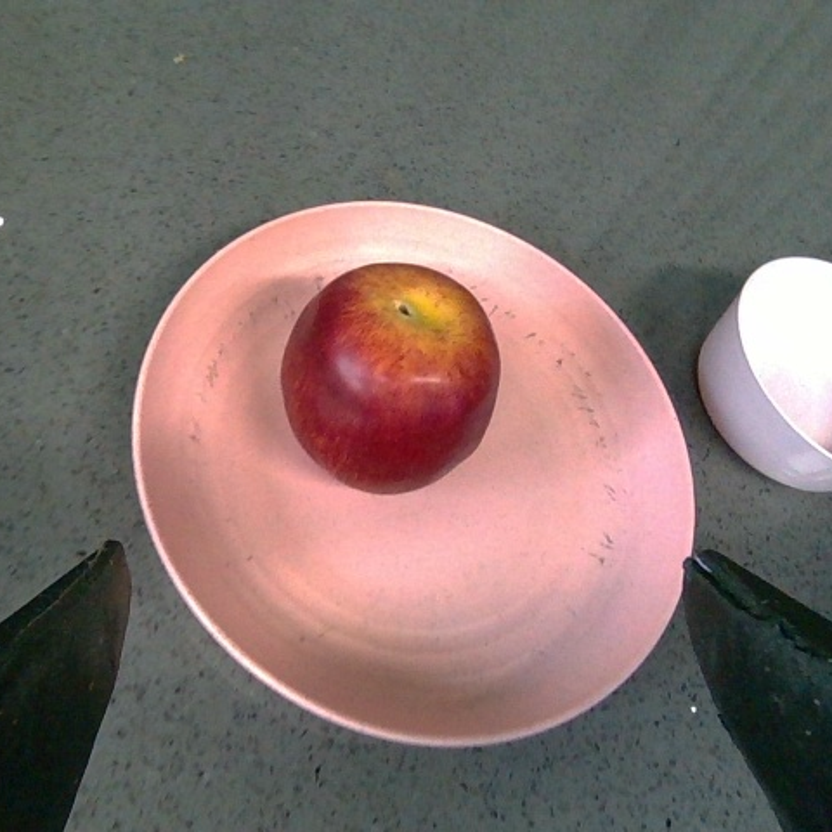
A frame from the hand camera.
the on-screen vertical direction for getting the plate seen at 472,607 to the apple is up
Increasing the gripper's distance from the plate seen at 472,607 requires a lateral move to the left.
